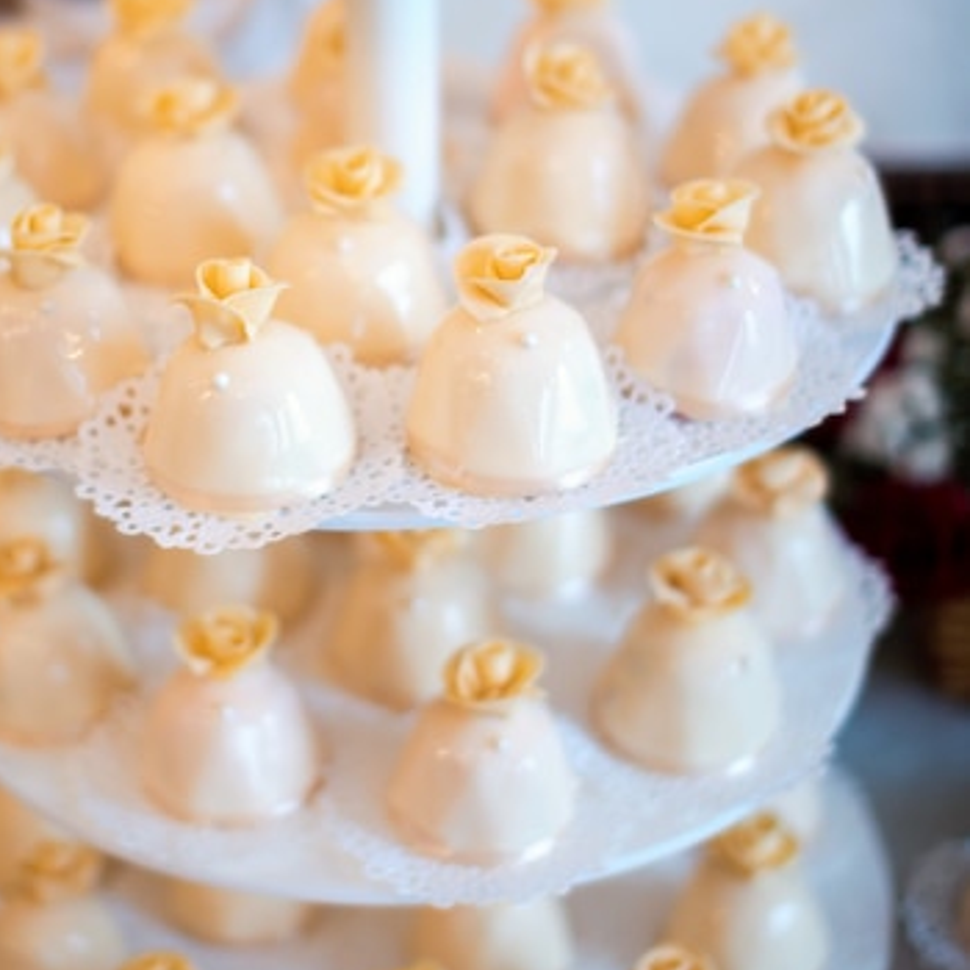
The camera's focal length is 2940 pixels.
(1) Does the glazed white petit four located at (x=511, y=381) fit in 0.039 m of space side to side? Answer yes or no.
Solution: No
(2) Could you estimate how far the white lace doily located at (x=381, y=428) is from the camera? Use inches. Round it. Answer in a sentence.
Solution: Measured from the camera, the white lace doily located at (x=381, y=428) is 37 in away.
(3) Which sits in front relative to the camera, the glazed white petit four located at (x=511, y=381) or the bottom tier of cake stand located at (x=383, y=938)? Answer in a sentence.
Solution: Comparing the glazed white petit four located at (x=511, y=381) with the bottom tier of cake stand located at (x=383, y=938), the nearer to the camera is the glazed white petit four.
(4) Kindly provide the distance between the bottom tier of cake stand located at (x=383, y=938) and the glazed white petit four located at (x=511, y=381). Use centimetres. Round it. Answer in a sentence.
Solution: Between the bottom tier of cake stand located at (x=383, y=938) and the glazed white petit four located at (x=511, y=381), the distance is 31 cm.
